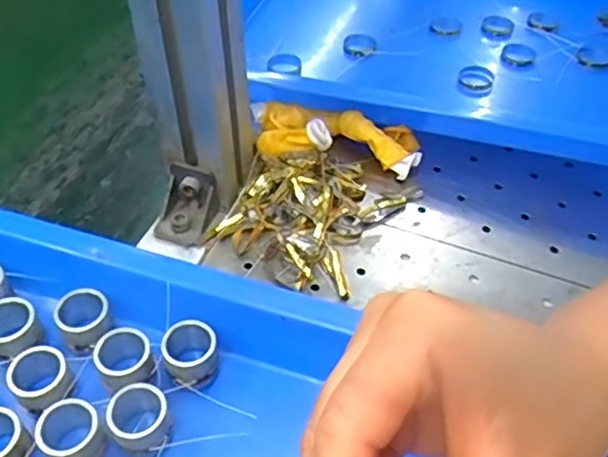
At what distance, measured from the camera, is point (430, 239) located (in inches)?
14.77

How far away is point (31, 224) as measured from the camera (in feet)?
1.057

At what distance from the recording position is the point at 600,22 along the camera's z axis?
0.531 m

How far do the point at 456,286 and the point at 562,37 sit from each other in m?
0.276

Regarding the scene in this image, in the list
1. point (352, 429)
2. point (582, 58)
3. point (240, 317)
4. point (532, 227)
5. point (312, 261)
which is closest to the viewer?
point (352, 429)

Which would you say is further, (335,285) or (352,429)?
(335,285)

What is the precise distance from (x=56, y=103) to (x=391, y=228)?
26.5cm

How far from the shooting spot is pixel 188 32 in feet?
0.993

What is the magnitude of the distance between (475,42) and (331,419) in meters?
0.416

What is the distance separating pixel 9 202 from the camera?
1.294ft

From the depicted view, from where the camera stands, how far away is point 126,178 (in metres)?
0.409

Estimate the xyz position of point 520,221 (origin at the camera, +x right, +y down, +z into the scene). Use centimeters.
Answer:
(13.2, -0.4, 39.0)

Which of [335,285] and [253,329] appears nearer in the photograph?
[253,329]

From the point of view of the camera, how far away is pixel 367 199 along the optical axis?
0.390 metres

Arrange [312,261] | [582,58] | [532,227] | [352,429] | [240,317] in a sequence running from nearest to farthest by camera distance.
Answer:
1. [352,429]
2. [240,317]
3. [312,261]
4. [532,227]
5. [582,58]

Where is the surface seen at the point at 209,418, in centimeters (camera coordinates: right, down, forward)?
(-4.3, 8.6, 29.0)

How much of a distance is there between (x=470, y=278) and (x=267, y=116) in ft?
0.557

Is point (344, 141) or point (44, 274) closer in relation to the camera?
point (44, 274)

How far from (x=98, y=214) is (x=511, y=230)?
25.0cm

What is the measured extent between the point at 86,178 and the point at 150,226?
0.069 meters

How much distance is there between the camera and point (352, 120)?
41.1cm

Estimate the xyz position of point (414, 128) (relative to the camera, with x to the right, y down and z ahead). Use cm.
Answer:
(7.4, -6.8, 43.0)

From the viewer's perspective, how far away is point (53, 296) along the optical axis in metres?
0.333
